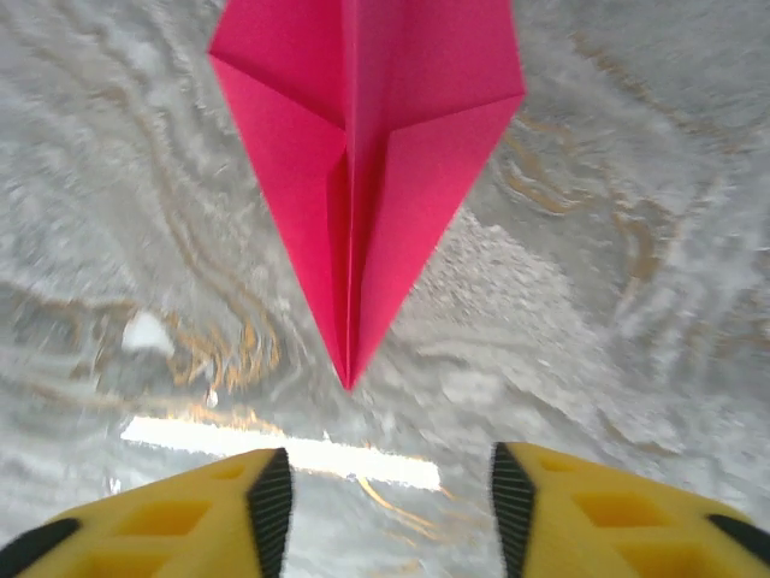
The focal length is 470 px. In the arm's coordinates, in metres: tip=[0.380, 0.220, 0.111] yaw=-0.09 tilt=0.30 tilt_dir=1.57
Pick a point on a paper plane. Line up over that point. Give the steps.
Paper plane: pixel (373, 107)
Spot straight below the gripper: (395, 342)
Error right in the image ≈ -0.005 m
Error up in the image ≈ 0.083 m
Image right, in the arm's axes = (cos(yaw), sin(yaw)) = (cos(-0.09), sin(-0.09)) = (0.996, -0.090)
Image up, in the arm's axes = (-sin(yaw), cos(yaw)) = (0.090, 0.996)
Move = error right * image right + error up * image up = -0.005 * (0.996, -0.090) + 0.083 * (0.090, 0.996) = (0.002, 0.083) m
Goal = tip + move = (0.380, 0.220) + (0.002, 0.083) = (0.382, 0.303) m
Length of the move = sqrt(0.002^2 + 0.083^2) = 0.083 m
Lined up already (within 0.02 m)? 0.083 >= 0.02, so no
